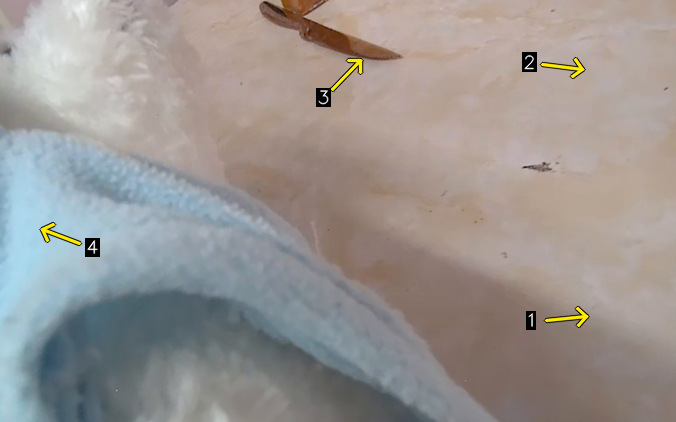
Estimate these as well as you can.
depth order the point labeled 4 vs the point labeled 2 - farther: point labeled 2
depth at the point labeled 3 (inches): 17
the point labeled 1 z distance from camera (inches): 9
